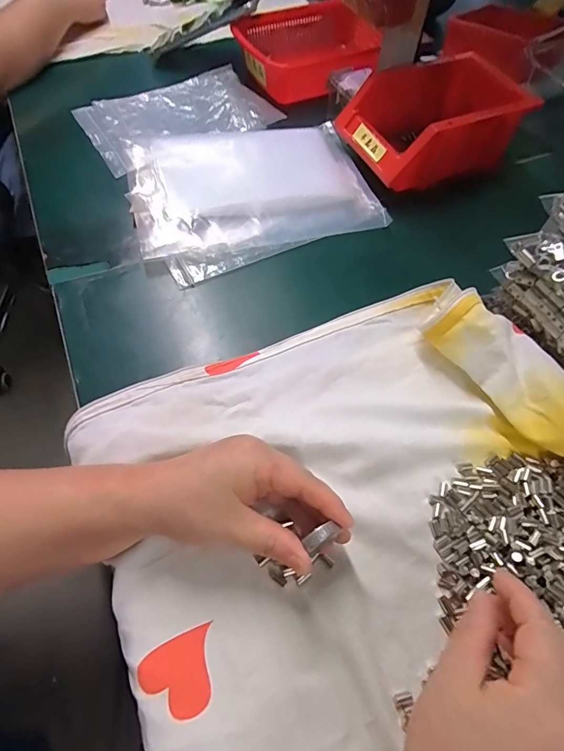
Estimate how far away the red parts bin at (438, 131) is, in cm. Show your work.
Edge pixels: (484, 59), (386, 187)
Real size ≈ 18.6 cm
Apparent size = sqrt((484 - 386)^2 + (187 - 59)^2) = 161 px
Focal length ≈ 410 px
Depth = focal length * real size / apparent size = 410 * 18.6 / 161 = 47.4 cm
